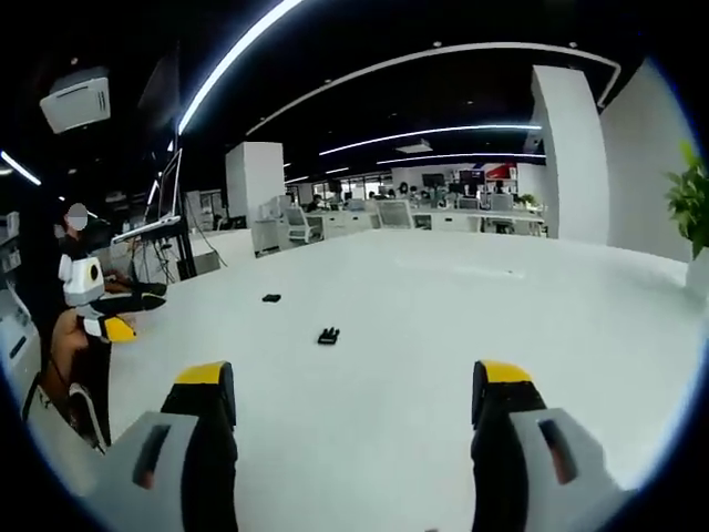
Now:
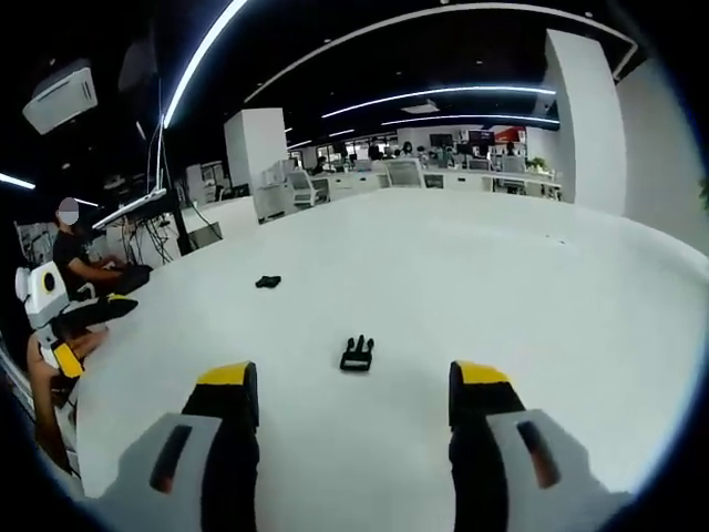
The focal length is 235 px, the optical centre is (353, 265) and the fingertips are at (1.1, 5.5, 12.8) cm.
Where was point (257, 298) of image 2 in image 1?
[260, 312]
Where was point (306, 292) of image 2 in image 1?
[304, 311]
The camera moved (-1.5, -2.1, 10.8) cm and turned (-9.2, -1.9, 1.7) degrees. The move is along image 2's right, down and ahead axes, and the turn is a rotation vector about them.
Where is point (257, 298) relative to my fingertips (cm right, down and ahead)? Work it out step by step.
In image 1: (260, 312)
Lens distortion: small
Corrected for the turn = (260, 312) rotated by (9.2, 1.9, -1.7) degrees = (271, 276)
Shift in y = 276 - 298 = -22 px
Pixels from centre = 276 - 265 = 11 px
Depth = (focal length * move down - pixels from centre * move ahead) / shift = (235 * (-2.1) - 11 * 10.8) / (-22) = (-493.5 - 118.8) / (-22) = -612.3 / (-22) = 27.8 cm
Right of the camera ~ -12.2 cm
Down from the camera ~ 4.2 cm
From the fingertips = (right, down, depth) - fingertips = (-12.2, 4.2, 27.8) - (1.1, 5.5, 12.8) = (-13.3, -1.3, 15.0) cm
Between the fingers? no
